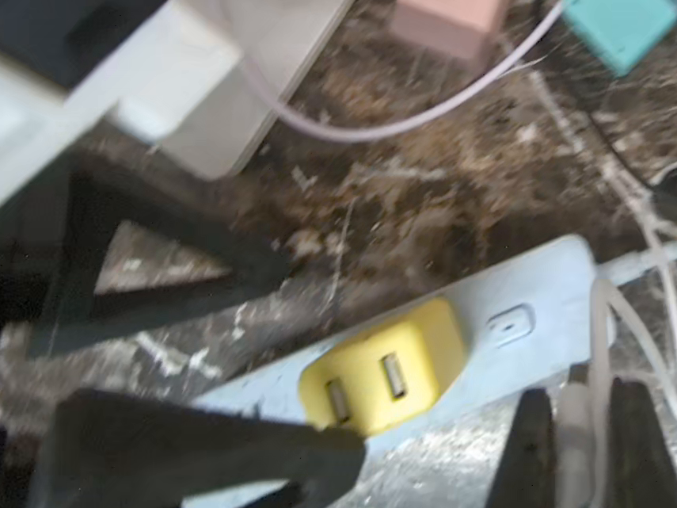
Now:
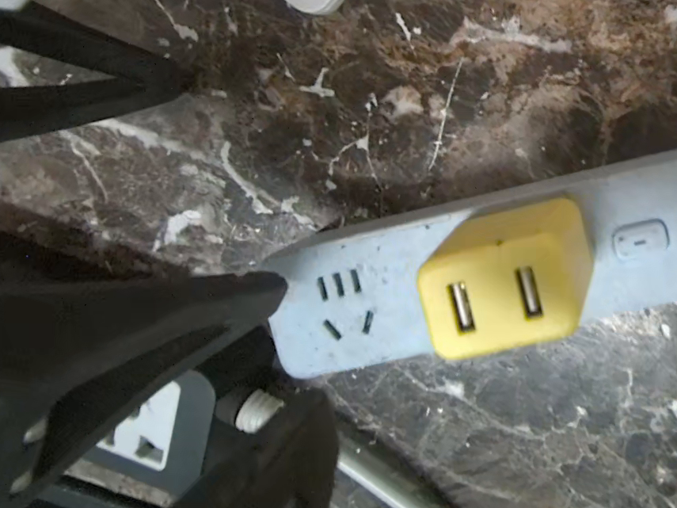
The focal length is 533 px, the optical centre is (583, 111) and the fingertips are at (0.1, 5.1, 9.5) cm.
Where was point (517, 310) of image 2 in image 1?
[384, 393]
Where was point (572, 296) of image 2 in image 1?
[438, 375]
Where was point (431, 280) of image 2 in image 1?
[310, 382]
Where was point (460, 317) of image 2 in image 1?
[338, 412]
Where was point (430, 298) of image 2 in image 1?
[310, 399]
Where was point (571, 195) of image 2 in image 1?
[445, 295]
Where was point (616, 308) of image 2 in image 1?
[495, 391]
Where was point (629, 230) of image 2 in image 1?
[499, 318]
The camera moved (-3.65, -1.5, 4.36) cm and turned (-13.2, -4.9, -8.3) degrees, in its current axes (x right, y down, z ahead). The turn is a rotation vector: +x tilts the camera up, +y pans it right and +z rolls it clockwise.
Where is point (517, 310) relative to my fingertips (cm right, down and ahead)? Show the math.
Match in image 1: (384, 393)
Lens distortion: small
With the camera's turn undone = (384, 393) rotated by (13.2, 4.9, 8.3) degrees = (422, 221)
Disparity in x = 422 − 517 = -95 px
Pixels from centre = 422 − 583 = -161 px
Depth = (focal length × move right − pixels from centre × move ahead) / disparity = (533 × (-3.65) − (-161) × 4.36) / (-95) = (-1945.45 − (-701.96)) / (-95) = -1243.49 / (-95) = 13.1 cm
Right of the camera ≈ -1.6 cm
Down from the camera ≈ 4.6 cm
From the fingertips = (right, down, depth) − fingertips = (-1.6, 4.6, 13.1) − (0.1, 5.1, 9.5) = (-1.7, -0.5, 3.6) cm
Would closing now pinch that exact spot? no
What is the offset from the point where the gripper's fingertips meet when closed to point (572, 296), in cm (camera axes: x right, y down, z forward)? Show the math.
Match in image 1: (438, 375)
Lens distortion: small
With the camera's turn undone = (438, 375) rotated by (13.2, 4.9, 8.3) degrees = (470, 215)
Disparity in x = 470 − 572 = -102 px
Pixels from centre = 470 − 583 = -113 px
Depth = (focal length × move right − pixels from centre × move ahead) / disparity = (533 × (-3.65) − (-113) × 4.36) / (-102) = (-1945.45 − (-492.68)) / (-102) = -1452.77 / (-102) = 14.2 cm
Right of the camera ≈ -0.3 cm
Down from the camera ≈ 4.6 cm
From the fingertips = (right, down, depth) − fingertips = (-0.3, 4.6, 14.2) − (0.1, 5.1, 9.5) = (-0.4, -0.5, 4.7) cm
Would closing now pinch that exact spot? no
